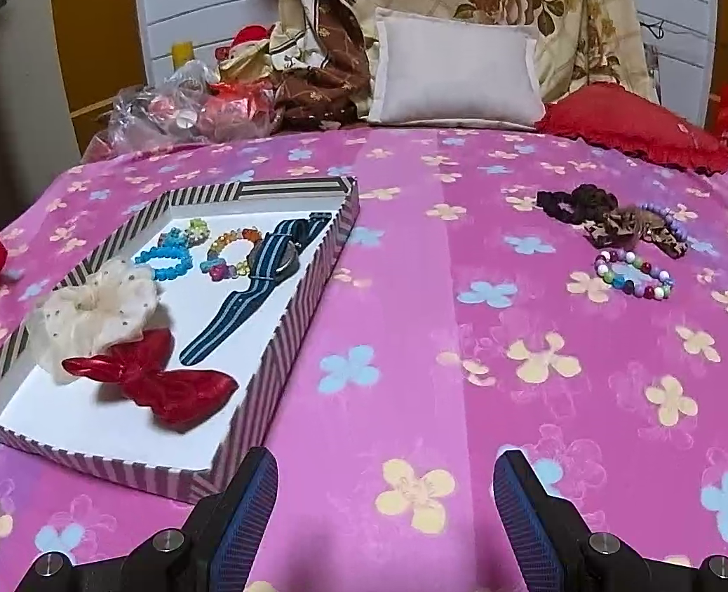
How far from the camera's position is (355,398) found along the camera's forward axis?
0.231 metres

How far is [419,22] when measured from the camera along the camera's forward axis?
965 mm

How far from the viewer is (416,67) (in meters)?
0.929

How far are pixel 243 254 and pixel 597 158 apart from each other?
570 mm

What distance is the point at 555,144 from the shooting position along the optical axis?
0.669 metres

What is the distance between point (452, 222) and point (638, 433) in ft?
0.875

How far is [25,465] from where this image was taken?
19.5cm

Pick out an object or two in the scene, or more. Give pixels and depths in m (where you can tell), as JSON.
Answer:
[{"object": "multicoloured bead bracelet", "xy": [633, 276]}, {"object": "striped tray", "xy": [278, 353], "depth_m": 0.224}, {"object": "white pillow", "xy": [453, 72], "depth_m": 0.906}, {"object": "red bow", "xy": [158, 384], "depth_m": 0.220}, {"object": "blue striped watch", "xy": [257, 279], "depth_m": 0.327}, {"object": "cream scrunchie", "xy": [99, 311], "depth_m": 0.268}]

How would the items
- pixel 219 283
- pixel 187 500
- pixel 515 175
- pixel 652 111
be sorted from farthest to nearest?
pixel 652 111 > pixel 515 175 > pixel 219 283 > pixel 187 500

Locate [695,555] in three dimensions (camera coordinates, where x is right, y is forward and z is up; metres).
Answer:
(0.153, 0.127, -0.113)

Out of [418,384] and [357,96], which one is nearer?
[418,384]

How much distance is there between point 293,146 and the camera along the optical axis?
0.694 metres

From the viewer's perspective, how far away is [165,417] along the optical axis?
8.04 inches

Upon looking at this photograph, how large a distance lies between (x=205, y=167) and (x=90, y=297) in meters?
0.422

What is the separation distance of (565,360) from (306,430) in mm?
160

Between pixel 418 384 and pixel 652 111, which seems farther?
pixel 652 111

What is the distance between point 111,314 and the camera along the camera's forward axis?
26.1 cm

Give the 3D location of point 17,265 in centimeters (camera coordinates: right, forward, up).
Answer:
(-47.4, 45.3, 6.1)
